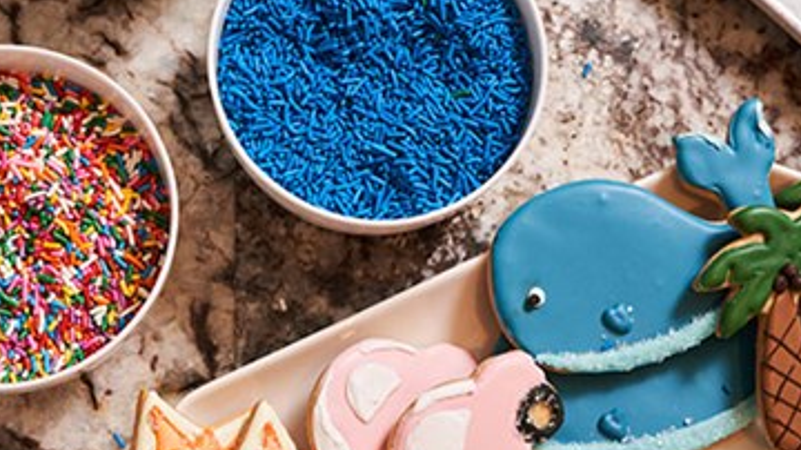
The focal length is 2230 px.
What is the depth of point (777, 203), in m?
0.749
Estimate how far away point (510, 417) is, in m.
0.717
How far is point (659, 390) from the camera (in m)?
0.741
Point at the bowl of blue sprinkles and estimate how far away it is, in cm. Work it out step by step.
Position in the image: (374, 63)
Edge pixels: (214, 18), (539, 108)
Apparent size = √((539 − 214)² + (108 − 18)²) = 337 px
True size ≈ 11.3 cm
Distance = focal length × true size ÷ apparent size = 2230 × 11.3 ÷ 337 = 74.8 cm
